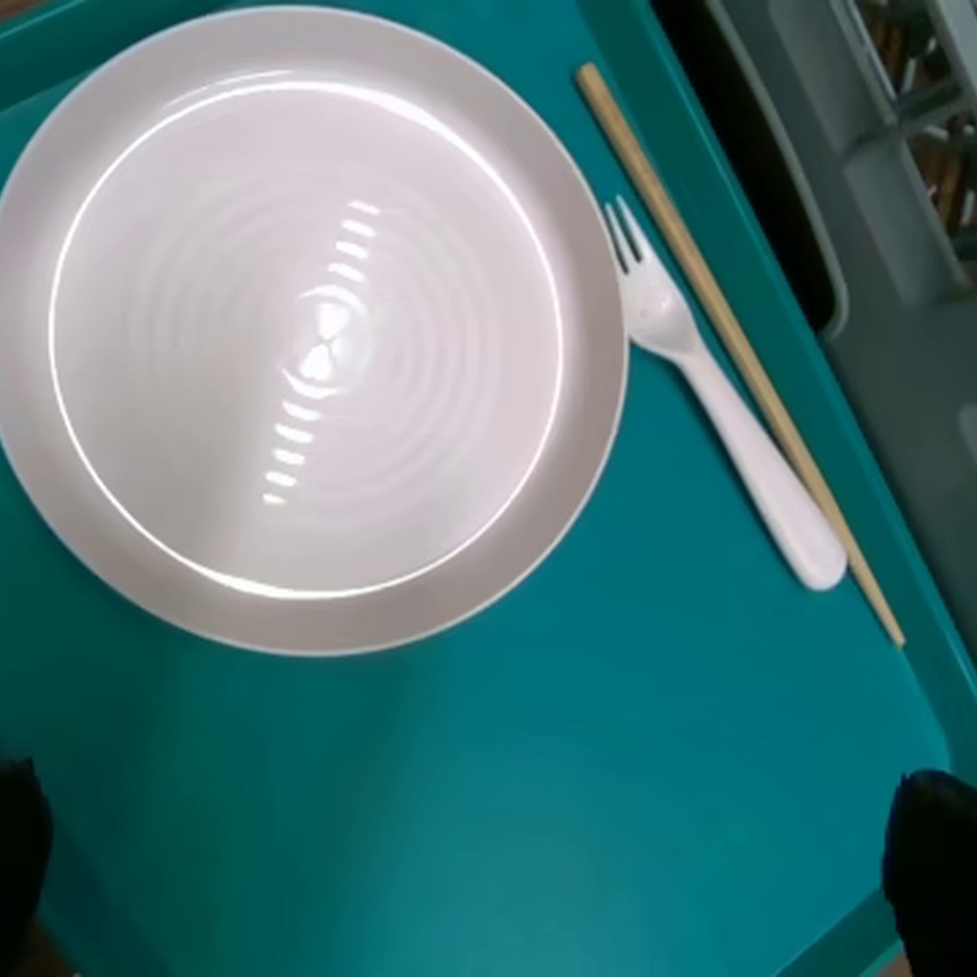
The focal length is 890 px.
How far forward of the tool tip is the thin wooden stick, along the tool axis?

24.7 centimetres

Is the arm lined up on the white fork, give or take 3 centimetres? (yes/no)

no

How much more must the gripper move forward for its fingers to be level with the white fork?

22.3 centimetres

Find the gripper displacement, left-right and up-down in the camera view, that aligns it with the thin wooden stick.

right by 4.5 centimetres, up by 6.1 centimetres

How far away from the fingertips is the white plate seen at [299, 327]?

19.8 centimetres

